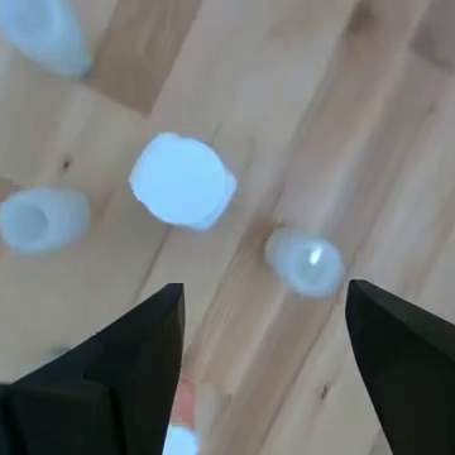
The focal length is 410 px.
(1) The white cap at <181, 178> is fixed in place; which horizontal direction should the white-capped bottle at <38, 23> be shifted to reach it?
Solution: right
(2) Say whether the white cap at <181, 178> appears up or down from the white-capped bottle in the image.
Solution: down
